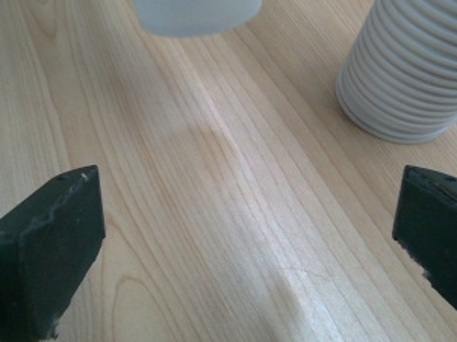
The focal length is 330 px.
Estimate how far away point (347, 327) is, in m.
0.142
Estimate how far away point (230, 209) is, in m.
0.167
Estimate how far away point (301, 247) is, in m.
0.159
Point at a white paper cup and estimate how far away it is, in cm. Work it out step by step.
Pixel: (185, 6)
Endpoints: (135, 7), (259, 7)
Apparent span = 259 - 135 = 124 px
Actual span ~ 5.2 cm
Distance from the camera = focal length * actual span / apparent span = 330 * 5.2 / 124 = 13.8 cm
